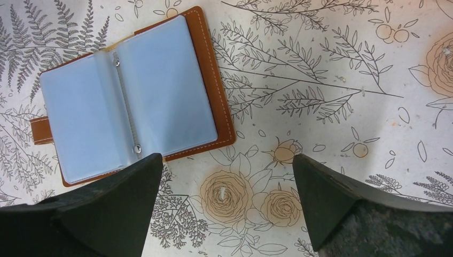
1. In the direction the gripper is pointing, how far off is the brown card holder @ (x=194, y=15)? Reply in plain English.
Approximately 0.090 m.
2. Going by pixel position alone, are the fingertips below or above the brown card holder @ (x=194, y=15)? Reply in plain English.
The fingertips appear below the brown card holder @ (x=194, y=15) in the picture.
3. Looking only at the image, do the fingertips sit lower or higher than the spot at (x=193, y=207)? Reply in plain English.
In the image, the fingertips appear higher than the spot at (x=193, y=207).
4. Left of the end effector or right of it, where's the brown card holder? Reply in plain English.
Easy: left.
